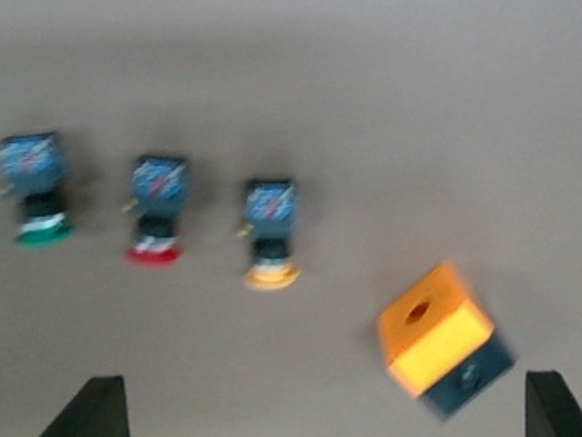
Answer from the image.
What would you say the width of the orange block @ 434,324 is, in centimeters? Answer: Around 8.0 cm
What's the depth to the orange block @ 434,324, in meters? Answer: Around 0.487 m
